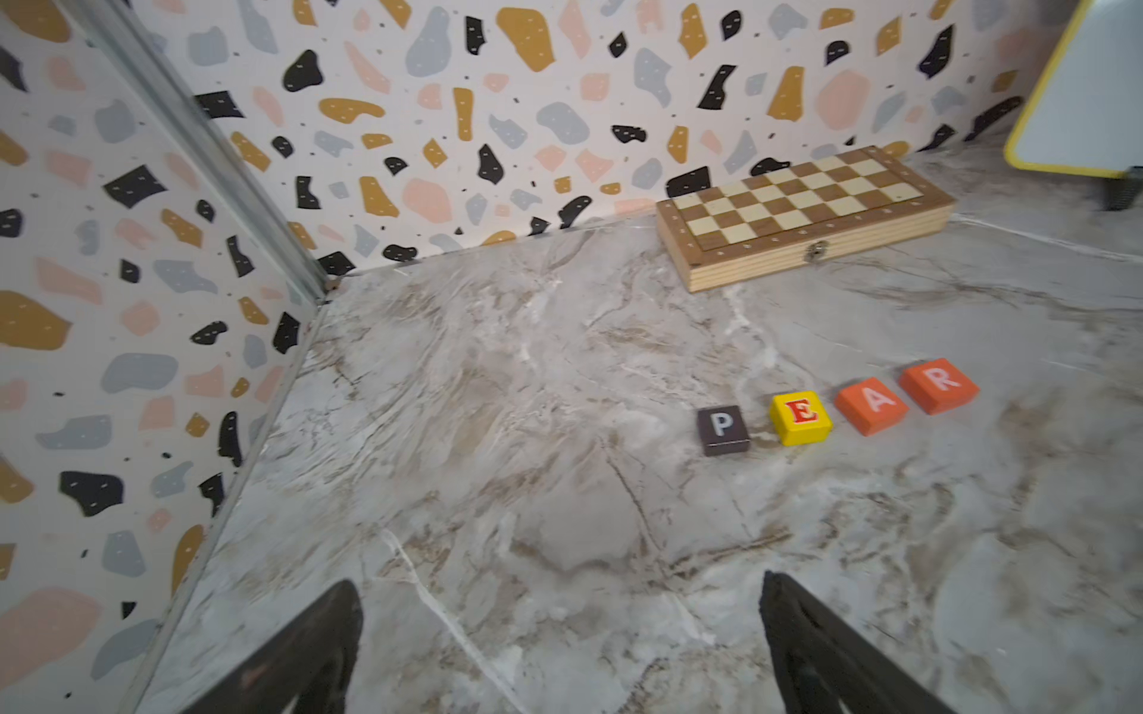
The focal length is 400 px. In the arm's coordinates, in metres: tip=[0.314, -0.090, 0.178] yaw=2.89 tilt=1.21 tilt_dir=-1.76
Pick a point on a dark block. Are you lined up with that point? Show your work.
Dark block: at (724, 435)
Where the gripper would land if lowered straight down: (615, 689)
Error right in the image ≈ 0.089 m
Error up in the image ≈ 0.131 m
Image right, in the arm's axes = (cos(yaw), sin(yaw)) = (cos(2.89), sin(2.89)) = (-0.969, 0.249)
Image up, in the arm's axes = (-sin(yaw), cos(yaw)) = (-0.249, -0.969)
Move = error right × image right + error up × image up = 0.089 × (-0.969, 0.249) + 0.131 × (-0.249, -0.969) = (-0.119, -0.105) m
New position = tip + move = (0.314, -0.090) + (-0.119, -0.105) = (0.195, -0.195) m
Distance to move = √((-0.119)² + (-0.105)²) = 0.159 m
Lined up (within 0.02 m)? 0.159 ≥ 0.02, so no
